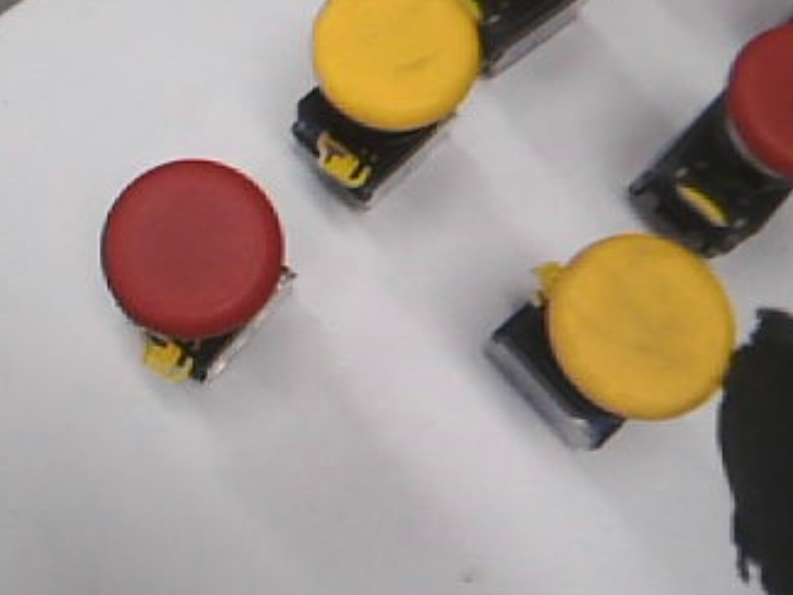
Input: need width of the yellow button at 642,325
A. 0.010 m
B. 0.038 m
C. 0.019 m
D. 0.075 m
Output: B
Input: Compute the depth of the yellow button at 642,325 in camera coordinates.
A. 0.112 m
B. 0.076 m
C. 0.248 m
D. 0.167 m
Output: C
